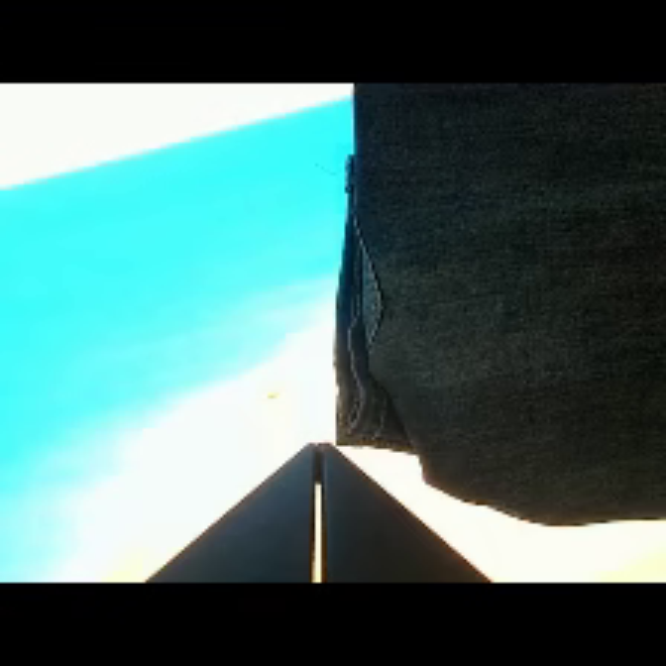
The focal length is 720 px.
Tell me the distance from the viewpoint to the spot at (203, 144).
467 mm.
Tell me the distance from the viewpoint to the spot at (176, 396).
460 mm.
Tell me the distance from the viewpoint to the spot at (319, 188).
469 mm.
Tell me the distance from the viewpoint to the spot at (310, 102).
472 mm.
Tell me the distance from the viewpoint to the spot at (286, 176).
469 mm.
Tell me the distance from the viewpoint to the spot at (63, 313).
460 mm.
